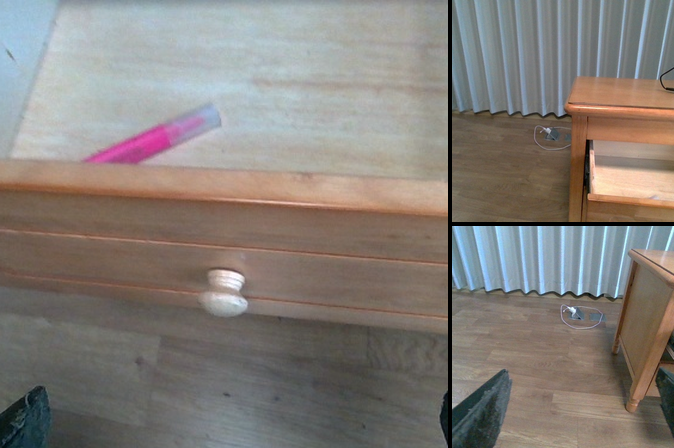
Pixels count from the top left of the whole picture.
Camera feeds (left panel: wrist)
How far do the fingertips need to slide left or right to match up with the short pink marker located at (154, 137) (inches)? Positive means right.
-1.4

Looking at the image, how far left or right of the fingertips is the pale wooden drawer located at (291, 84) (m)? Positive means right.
+0.054

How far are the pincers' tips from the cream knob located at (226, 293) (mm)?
128

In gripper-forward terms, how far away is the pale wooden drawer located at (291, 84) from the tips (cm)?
26.2

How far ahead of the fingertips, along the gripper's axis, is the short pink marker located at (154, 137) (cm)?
23.3

